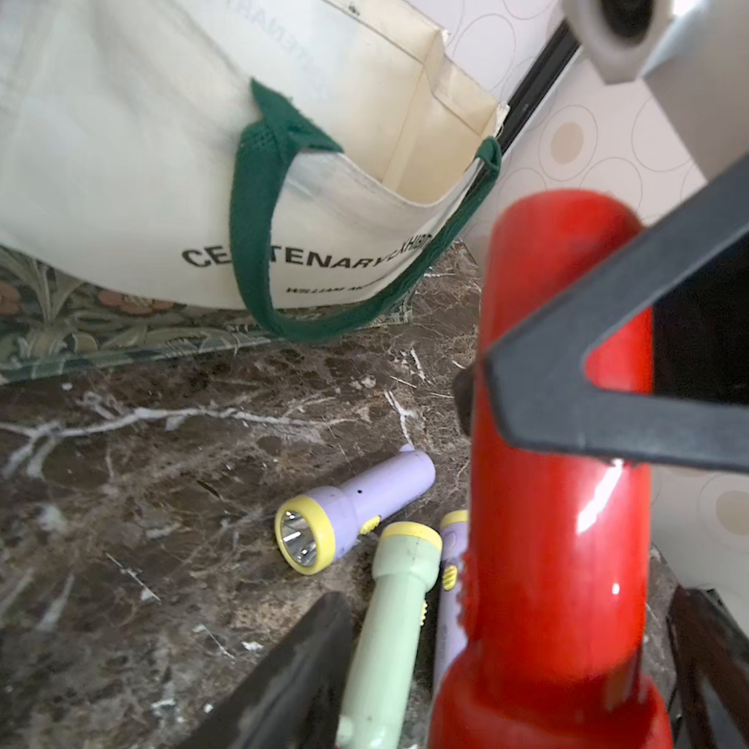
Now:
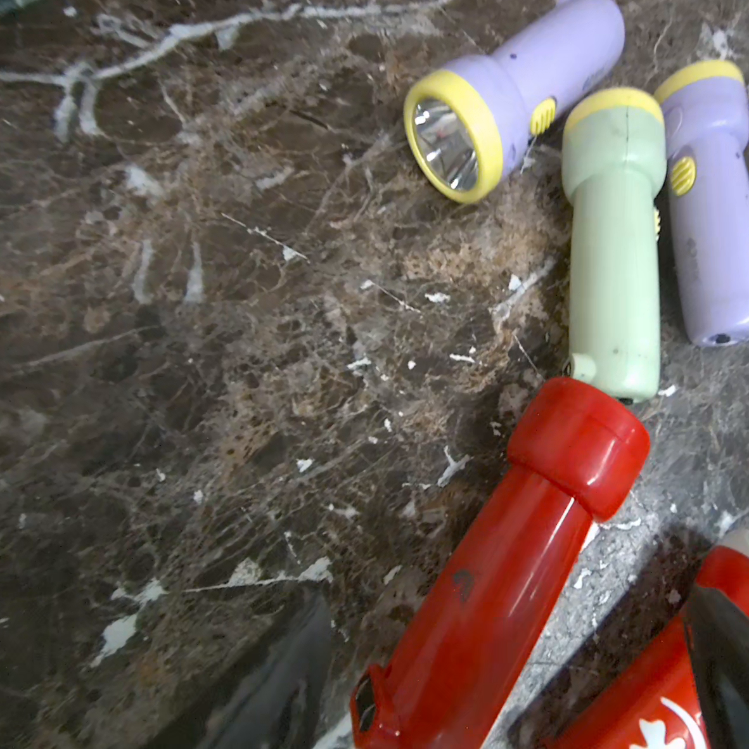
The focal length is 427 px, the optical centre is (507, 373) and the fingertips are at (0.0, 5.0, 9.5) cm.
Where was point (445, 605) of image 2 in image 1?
out of view
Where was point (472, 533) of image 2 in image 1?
out of view
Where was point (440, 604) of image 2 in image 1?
out of view
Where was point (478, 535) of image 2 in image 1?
out of view
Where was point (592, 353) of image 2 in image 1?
[353, 717]
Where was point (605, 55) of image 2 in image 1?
[419, 489]
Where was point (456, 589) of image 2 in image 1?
out of view
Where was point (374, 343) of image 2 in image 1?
[185, 684]
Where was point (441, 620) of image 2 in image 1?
out of view
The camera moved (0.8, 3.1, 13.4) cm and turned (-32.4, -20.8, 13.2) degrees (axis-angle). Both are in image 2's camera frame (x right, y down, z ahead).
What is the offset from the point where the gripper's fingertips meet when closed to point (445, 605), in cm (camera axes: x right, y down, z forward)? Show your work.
Match in image 1: out of view, so can't triangulate
Depth by eye: about 12.8 cm
Right of the camera: about -1.9 cm
Down from the camera: about 6.5 cm
Offset = (right, down, depth) - fingertips = (-1.9, 6.5, 12.8) - (0.0, 5.0, 9.5) = (-1.9, 1.5, 3.3) cm
If I closed now, would that point be between the fingertips? no
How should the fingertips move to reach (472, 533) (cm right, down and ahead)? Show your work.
Match in image 1: out of view, so can't triangulate
Depth by eye: about 13.9 cm
Right of the camera: about -1.1 cm
Down from the camera: about 4.9 cm
Offset = (right, down, depth) - fingertips = (-1.1, 4.9, 13.9) - (0.0, 5.0, 9.5) = (-1.1, -0.1, 4.4) cm
If I closed now, would that point be between the fingertips? no
